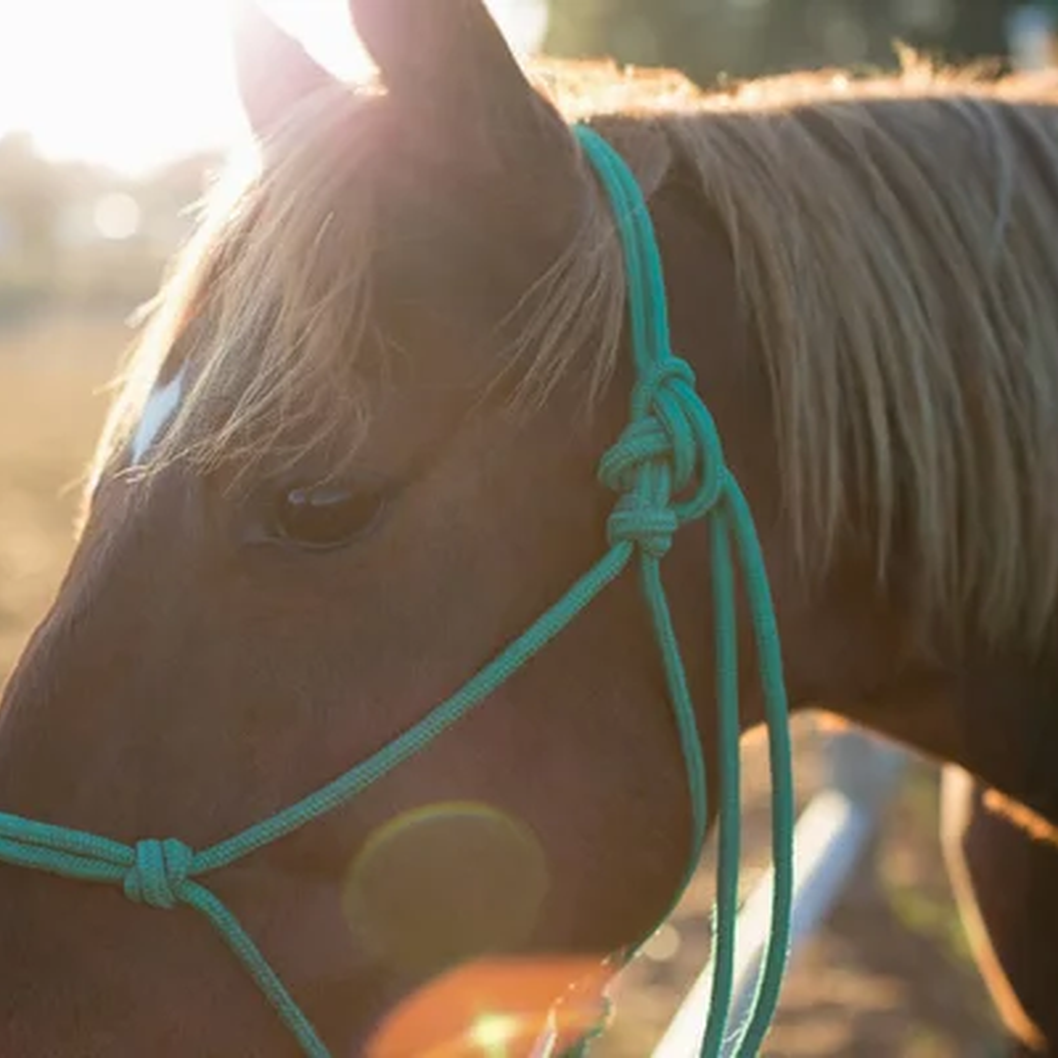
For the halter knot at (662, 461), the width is 5 cm.
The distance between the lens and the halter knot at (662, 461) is 91 cm.
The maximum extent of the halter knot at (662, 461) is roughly 9 cm.
